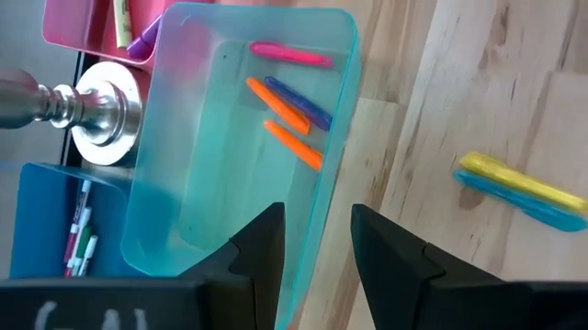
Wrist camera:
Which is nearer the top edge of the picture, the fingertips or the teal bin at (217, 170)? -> the teal bin at (217, 170)
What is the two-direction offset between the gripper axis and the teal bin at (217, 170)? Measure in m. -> left: 0.098 m, then down: 0.059 m
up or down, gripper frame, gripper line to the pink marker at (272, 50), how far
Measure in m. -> up: 0.064 m
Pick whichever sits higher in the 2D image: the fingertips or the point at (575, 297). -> the fingertips
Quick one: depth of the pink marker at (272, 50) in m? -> roughly 0.290 m
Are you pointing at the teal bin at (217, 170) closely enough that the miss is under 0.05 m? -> nope
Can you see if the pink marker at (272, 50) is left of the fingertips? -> yep
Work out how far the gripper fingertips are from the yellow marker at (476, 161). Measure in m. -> roughly 0.175 m
